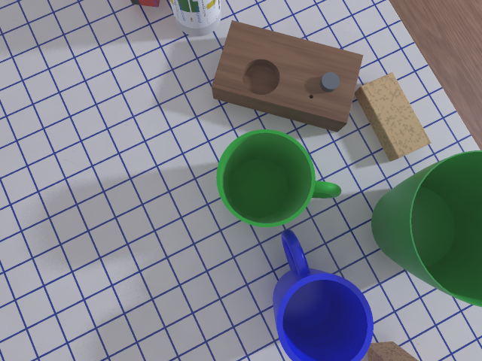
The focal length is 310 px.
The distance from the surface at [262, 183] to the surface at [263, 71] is 12.0 centimetres.
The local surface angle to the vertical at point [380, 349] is 0 deg.
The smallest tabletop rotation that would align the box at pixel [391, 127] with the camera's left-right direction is 65 deg.
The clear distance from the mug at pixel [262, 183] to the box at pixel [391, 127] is 8.4 centimetres.
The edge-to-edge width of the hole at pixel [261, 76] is 3.8 centimetres.
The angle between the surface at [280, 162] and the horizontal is 83 deg.
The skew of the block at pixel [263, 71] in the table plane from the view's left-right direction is 15 deg.
